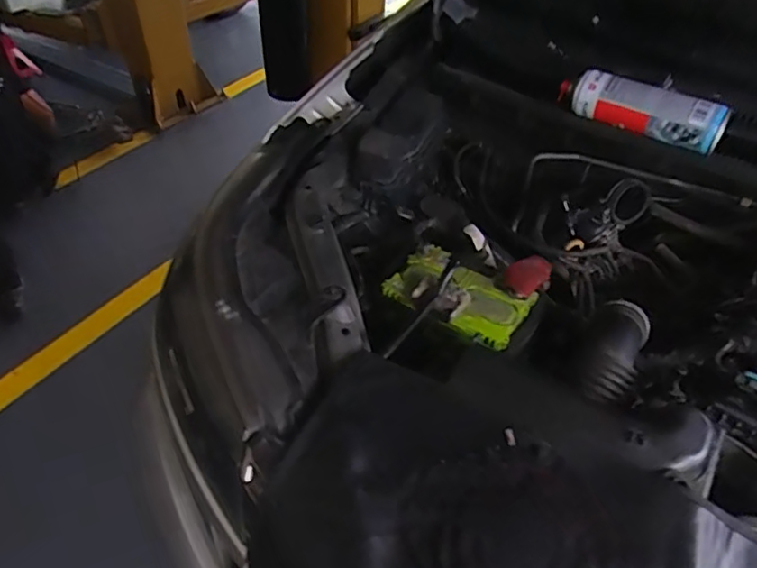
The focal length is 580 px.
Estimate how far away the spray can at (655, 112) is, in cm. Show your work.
Opposite edges: (560, 85), (723, 133)
Real size ≈ 23.7 cm
Apparent size = √((723 − 560)² + (133 − 85)²) = 170 px
Depth = focal length × real size ÷ apparent size = 580 × 23.7 ÷ 170 = 80.9 cm
